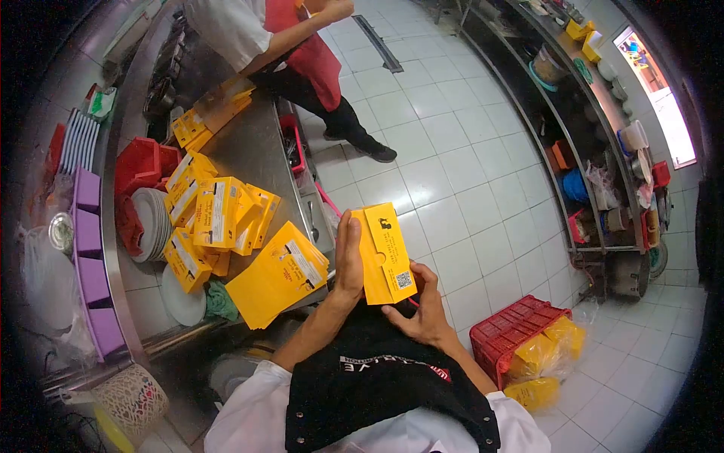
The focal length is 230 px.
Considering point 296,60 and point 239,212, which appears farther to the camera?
point 296,60

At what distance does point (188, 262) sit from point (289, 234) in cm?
29.4

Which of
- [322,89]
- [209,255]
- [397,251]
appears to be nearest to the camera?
[397,251]

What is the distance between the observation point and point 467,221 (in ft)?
4.704

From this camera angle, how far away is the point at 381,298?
0.360 meters

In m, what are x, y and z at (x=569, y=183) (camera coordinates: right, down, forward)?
(1.615, -0.370, 1.217)

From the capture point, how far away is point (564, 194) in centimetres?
129.0

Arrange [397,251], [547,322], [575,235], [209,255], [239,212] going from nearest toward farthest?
[397,251]
[239,212]
[209,255]
[547,322]
[575,235]

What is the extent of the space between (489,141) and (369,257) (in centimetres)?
162.5

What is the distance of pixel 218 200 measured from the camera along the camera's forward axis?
1.421 ft

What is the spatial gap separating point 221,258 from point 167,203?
24.0cm

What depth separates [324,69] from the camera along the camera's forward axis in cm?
70.6

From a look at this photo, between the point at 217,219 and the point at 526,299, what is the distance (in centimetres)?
184.8

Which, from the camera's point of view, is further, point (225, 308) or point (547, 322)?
point (547, 322)

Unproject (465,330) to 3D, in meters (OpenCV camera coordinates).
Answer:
(0.736, 0.699, 1.414)

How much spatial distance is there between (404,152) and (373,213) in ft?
4.125

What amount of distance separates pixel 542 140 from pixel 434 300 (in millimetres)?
1810

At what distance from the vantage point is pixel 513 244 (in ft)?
4.680

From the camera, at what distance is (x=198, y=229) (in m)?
0.427

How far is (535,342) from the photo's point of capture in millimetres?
860

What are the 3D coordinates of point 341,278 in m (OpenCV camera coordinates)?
(-0.031, 0.073, 0.353)

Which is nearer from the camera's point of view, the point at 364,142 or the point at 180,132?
the point at 180,132

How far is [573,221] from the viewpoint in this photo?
4.014 feet
